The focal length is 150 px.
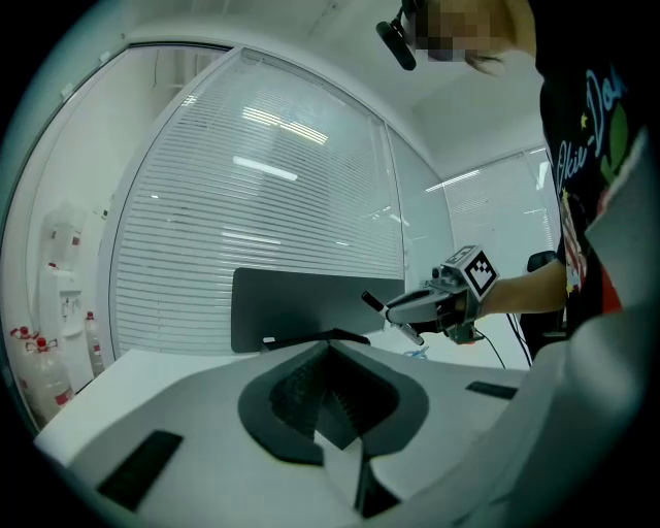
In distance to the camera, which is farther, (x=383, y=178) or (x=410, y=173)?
(x=410, y=173)

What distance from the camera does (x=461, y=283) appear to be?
7.67 inches

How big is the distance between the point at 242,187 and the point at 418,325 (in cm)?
59.4

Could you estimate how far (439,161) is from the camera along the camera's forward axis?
5.364ft

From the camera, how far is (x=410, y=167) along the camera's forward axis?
115.2cm

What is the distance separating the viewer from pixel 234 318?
0.36 m

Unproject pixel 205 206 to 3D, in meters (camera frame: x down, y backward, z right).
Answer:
(-0.160, -0.371, -0.357)

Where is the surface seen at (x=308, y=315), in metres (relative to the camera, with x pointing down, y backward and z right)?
(0.169, -0.475, -0.062)

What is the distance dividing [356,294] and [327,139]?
2.487ft

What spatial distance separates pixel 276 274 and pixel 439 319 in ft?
1.30

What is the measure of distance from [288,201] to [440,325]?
1.831 ft

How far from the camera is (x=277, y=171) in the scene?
51.3 centimetres

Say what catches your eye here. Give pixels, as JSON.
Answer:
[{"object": "box", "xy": [319, 338]}]

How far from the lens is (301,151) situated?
579 millimetres

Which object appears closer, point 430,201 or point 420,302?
point 420,302

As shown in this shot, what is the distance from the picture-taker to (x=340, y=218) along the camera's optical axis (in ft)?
2.13

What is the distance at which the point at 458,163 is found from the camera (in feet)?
4.74

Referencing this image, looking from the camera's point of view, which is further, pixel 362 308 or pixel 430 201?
pixel 430 201
